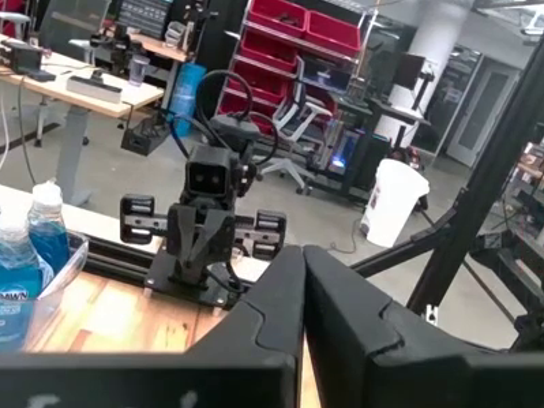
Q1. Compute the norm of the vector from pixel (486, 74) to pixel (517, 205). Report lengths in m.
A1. 1.52 metres

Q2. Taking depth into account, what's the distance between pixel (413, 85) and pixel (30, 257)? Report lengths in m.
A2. Straight line: 3.64 metres.

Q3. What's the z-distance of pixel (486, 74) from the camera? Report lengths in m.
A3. About 4.79 metres from the camera.

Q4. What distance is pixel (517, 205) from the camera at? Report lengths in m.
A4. About 5.03 metres.

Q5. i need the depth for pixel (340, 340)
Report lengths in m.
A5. It's 0.07 metres away.

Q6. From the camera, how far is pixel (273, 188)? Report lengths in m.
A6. Estimated at 3.90 metres.

